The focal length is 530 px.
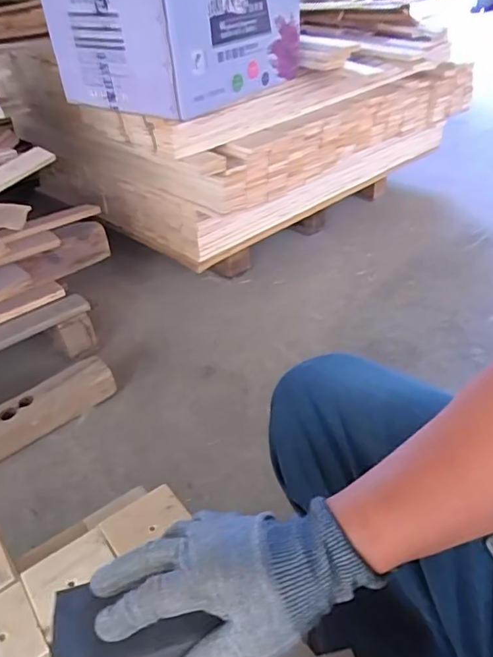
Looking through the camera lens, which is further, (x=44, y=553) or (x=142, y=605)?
(x=44, y=553)

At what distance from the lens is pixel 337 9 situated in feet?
5.734

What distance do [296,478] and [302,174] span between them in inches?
40.57

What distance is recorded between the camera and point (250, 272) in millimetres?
1662

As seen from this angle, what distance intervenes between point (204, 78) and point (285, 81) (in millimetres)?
311

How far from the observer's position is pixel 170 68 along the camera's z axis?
1017mm

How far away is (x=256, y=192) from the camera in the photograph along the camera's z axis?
4.351ft

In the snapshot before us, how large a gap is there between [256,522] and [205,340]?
1053 millimetres

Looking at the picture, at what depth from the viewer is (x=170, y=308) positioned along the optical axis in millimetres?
1585

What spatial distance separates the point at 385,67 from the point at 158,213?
2.586 ft

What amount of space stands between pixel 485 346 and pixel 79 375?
38.54 inches

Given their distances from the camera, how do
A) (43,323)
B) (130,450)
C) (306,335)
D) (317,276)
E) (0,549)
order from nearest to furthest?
(0,549), (130,450), (43,323), (306,335), (317,276)

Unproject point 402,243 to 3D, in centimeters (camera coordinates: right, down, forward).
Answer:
(51.7, -28.2, 173.8)

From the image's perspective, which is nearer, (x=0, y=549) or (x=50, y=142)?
(x=0, y=549)

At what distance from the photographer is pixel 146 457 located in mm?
1110

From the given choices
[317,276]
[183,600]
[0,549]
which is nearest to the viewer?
[183,600]

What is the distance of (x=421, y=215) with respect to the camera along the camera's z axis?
74.24 inches

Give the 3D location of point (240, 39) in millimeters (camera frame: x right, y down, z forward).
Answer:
(-13, -621, 1128)

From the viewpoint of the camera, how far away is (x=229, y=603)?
345 mm

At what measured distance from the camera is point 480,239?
1.761 meters

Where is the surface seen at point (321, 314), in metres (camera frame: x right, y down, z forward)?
(0.212, -0.041, 1.474)

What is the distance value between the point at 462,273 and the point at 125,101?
3.587ft

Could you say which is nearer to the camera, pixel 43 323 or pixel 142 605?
pixel 142 605
